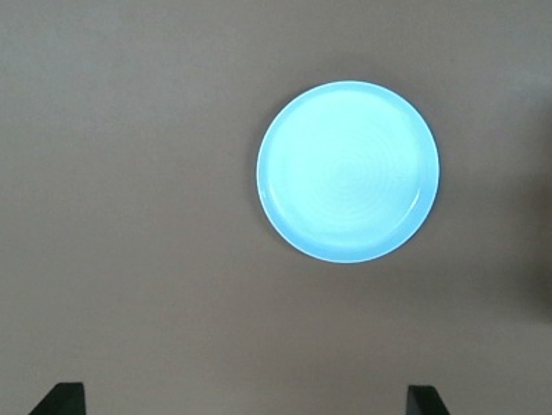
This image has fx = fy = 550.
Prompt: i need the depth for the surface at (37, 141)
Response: 22.5 in.

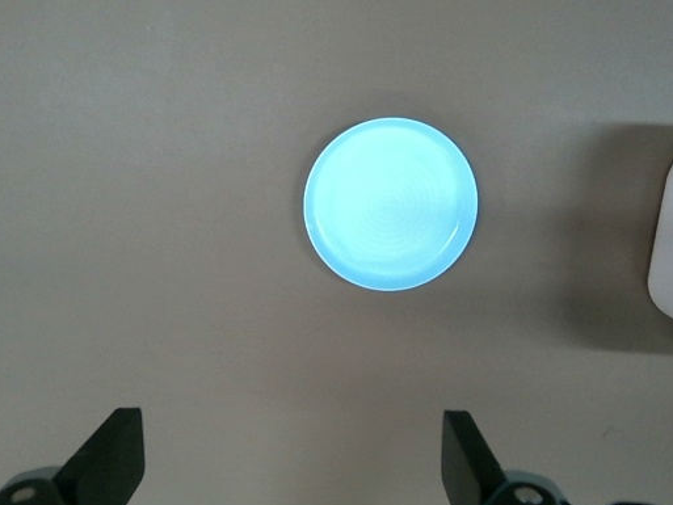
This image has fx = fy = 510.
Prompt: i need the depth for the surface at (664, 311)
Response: 22.1 in.

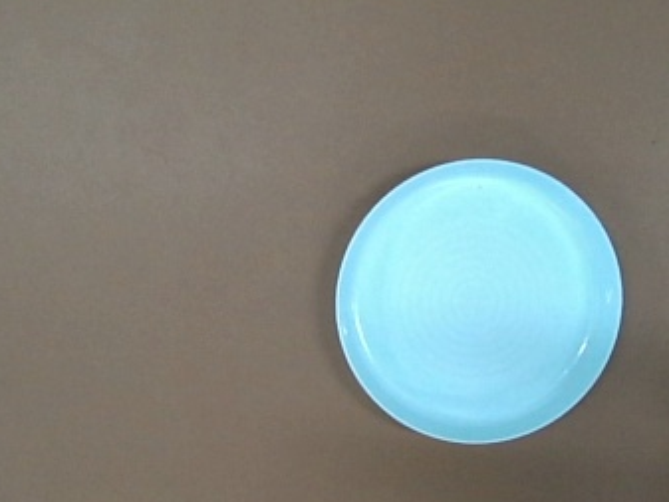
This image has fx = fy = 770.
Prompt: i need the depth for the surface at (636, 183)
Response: 20.2 in.

